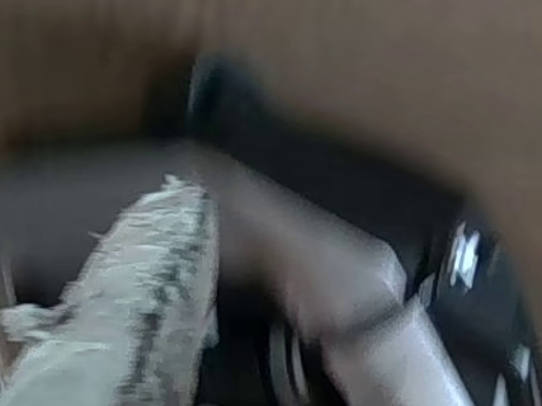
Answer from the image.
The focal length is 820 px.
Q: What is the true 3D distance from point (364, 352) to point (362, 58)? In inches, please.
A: 11.3in
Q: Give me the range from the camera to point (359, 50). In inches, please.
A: 29.7in
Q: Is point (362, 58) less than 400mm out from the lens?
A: no
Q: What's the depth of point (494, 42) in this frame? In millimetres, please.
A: 696mm
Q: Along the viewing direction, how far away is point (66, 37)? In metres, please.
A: 0.898m
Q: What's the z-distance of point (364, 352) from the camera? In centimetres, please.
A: 61.5cm
